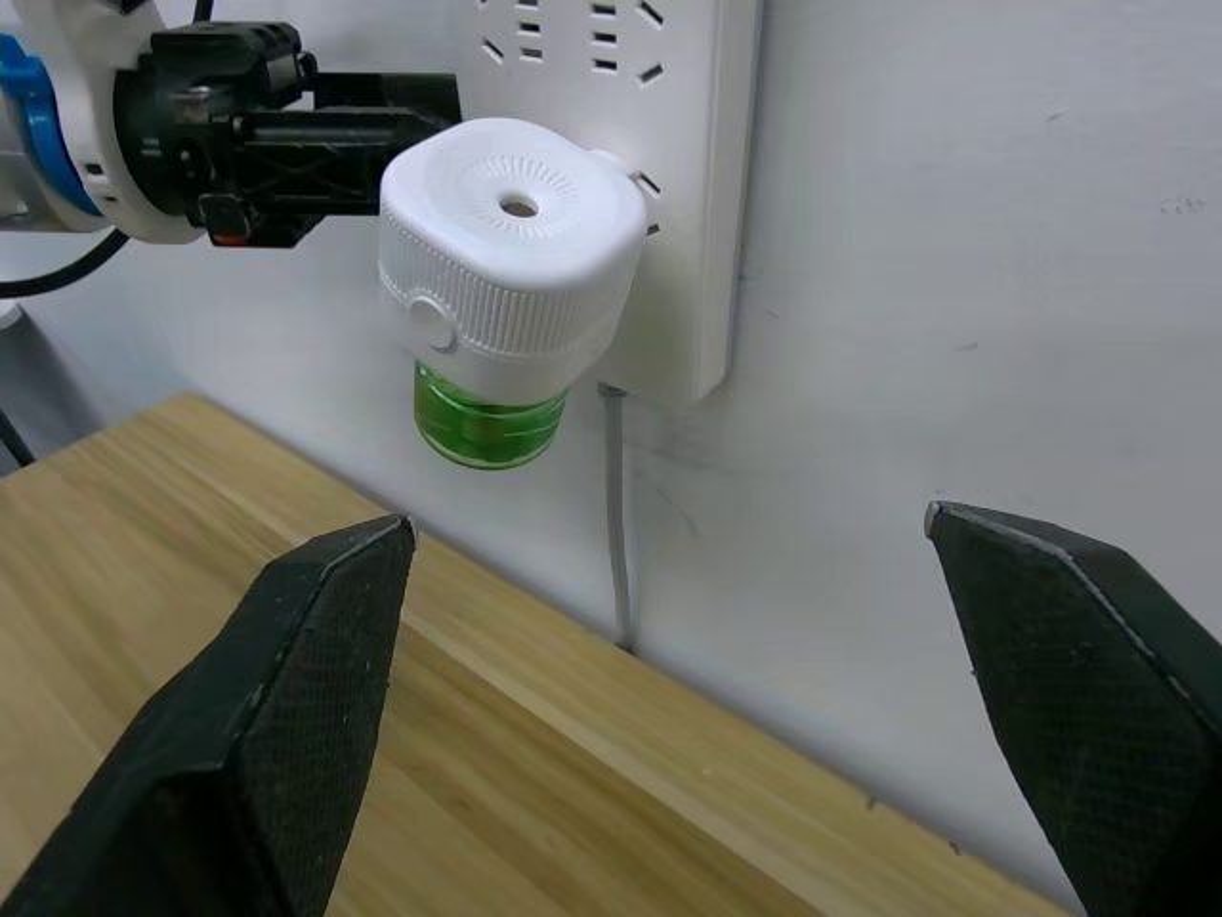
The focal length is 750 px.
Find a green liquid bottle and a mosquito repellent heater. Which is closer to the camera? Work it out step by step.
Green liquid bottle: at (489, 411), depth ≈ 17.1 cm
Mosquito repellent heater: at (508, 243), depth ≈ 14.0 cm
Depths: 14.0 < 17.1
Closer to the camera: mosquito repellent heater
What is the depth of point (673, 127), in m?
0.179
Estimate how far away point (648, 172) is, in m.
0.189
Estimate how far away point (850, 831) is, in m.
0.307
